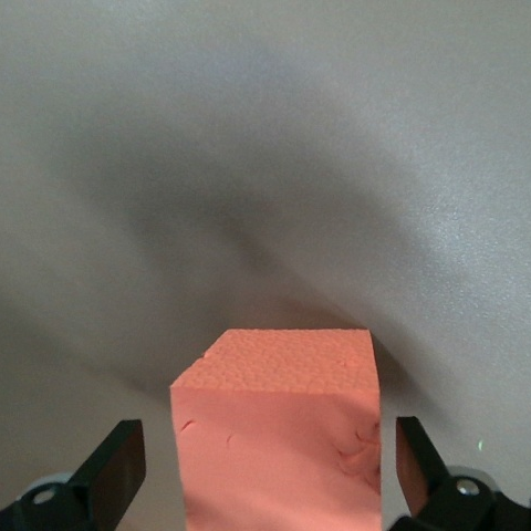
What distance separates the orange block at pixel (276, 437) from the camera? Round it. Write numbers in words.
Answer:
Four inches.
